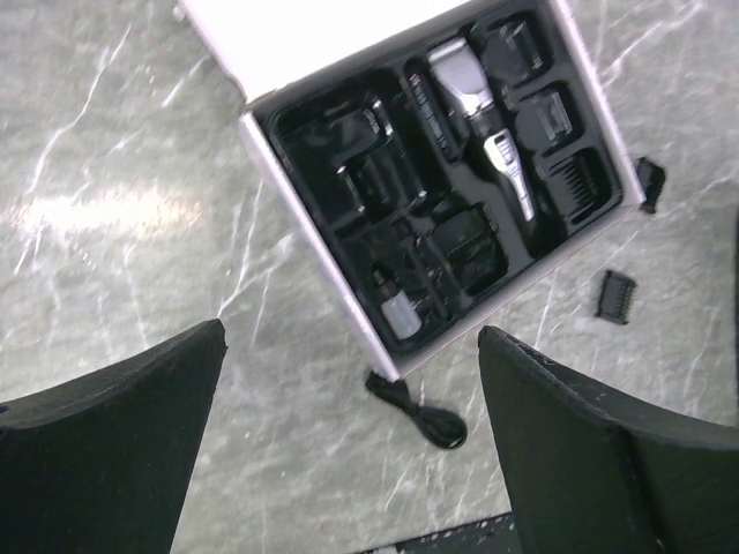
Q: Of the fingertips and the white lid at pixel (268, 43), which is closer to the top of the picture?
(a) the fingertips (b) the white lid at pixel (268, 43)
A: (b) the white lid at pixel (268, 43)
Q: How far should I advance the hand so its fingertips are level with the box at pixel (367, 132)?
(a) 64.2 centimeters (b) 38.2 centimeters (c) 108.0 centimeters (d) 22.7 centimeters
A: (d) 22.7 centimeters
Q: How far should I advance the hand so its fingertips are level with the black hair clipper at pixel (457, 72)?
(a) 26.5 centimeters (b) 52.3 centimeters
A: (a) 26.5 centimeters
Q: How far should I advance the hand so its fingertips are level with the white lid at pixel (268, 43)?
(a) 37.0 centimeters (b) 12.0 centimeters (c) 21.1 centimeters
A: (c) 21.1 centimeters
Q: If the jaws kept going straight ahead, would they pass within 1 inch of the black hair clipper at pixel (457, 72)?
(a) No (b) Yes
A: (a) No
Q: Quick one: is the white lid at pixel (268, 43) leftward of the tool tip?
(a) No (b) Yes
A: (b) Yes
